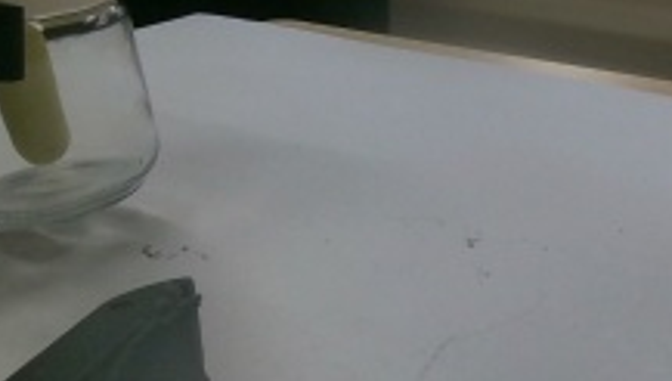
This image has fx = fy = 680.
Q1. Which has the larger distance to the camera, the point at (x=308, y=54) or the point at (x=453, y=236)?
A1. The point at (x=308, y=54).

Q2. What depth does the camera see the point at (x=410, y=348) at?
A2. 0.214 m.

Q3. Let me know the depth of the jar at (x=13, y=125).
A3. 0.244 m.

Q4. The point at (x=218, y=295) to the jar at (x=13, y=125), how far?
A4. 0.087 m.

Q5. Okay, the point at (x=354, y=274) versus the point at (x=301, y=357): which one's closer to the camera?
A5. The point at (x=301, y=357).

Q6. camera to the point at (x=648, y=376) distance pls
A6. 0.189 m.

